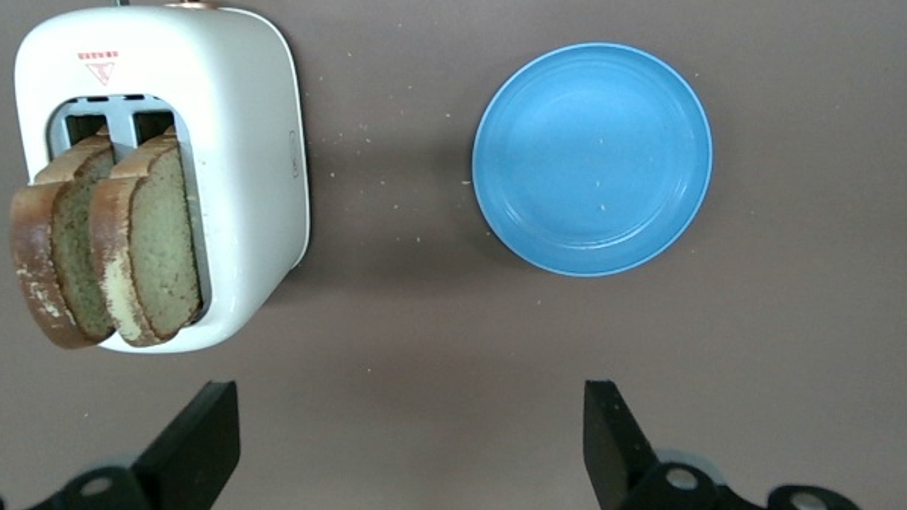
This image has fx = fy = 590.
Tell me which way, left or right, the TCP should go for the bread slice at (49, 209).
I'm going with left.
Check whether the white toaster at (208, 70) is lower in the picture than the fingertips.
No.
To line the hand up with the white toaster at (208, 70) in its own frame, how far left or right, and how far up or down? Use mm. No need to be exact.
Move the gripper 131 millimeters left and 105 millimeters up.
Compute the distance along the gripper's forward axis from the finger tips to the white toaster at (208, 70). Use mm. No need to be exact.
Around 186 millimeters forward.
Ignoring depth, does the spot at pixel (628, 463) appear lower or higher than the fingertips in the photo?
In the photo, the spot at pixel (628, 463) appears lower than the fingertips.
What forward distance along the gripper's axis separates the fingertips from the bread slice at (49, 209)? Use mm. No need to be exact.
131 millimeters along the approach axis.
